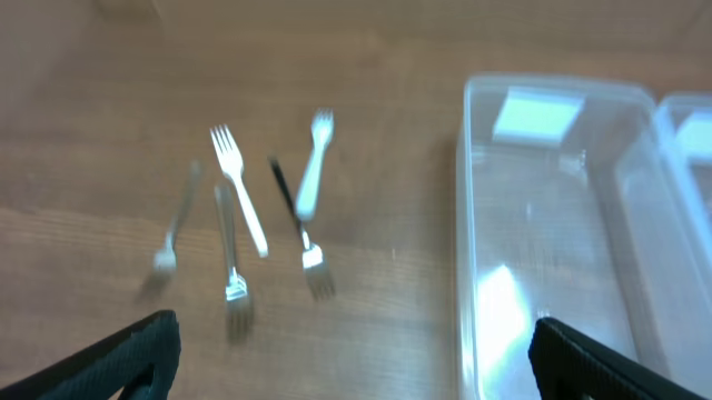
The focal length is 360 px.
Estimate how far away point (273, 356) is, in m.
0.336
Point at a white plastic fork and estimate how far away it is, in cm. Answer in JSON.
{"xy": [226, 146], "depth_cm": 46.1}
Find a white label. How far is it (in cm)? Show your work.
Pixel: (540, 112)
Opposite edges: (500, 113), (574, 121)
Apparent span = √((574 - 500)² + (121 - 113)²) = 74 px
Physical span ≈ 8.5 cm
Depth = focal length × physical span / apparent span = 360 × 8.5 / 74 = 41.4 cm
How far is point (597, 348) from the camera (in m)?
0.074
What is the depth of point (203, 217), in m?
0.411
